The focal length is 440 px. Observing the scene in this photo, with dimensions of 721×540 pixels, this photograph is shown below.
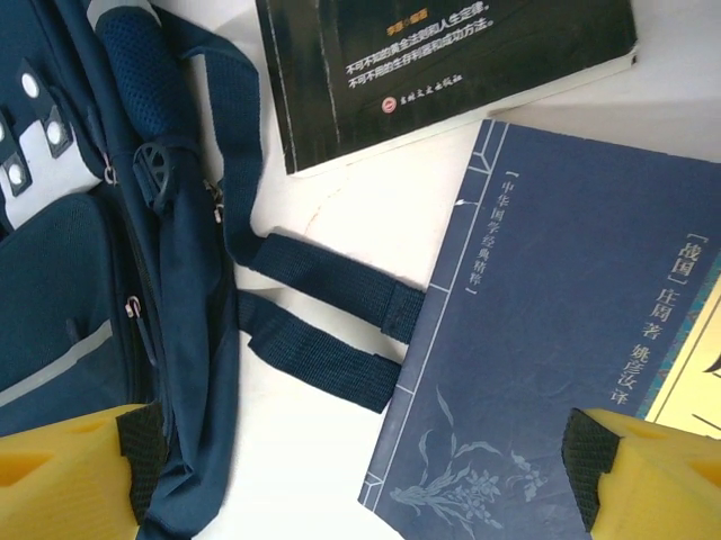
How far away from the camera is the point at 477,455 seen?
17.7cm

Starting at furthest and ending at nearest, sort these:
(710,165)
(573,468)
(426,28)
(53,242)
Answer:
(53,242), (426,28), (710,165), (573,468)

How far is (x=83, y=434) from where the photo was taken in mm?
75

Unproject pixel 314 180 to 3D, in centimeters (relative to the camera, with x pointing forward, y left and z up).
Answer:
(22.1, 2.2, 4.5)

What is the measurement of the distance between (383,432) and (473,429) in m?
0.046

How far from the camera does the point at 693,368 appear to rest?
0.422ft

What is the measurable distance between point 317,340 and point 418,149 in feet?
0.330

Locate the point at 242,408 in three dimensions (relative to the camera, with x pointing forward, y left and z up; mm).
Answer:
(266, 70, -84)

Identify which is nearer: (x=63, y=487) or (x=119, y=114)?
(x=63, y=487)

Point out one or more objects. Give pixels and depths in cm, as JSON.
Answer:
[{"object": "navy book", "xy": [552, 338], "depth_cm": 15.5}, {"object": "straps", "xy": [331, 279], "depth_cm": 21.8}]

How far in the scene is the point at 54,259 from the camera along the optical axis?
0.289 m

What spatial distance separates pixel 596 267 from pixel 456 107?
0.253ft

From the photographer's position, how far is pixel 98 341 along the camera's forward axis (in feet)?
0.856

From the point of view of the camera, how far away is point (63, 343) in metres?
0.292

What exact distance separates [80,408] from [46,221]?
0.125 meters

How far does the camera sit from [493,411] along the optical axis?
17.1 cm

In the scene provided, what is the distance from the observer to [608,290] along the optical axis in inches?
5.64

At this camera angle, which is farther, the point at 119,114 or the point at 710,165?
the point at 119,114
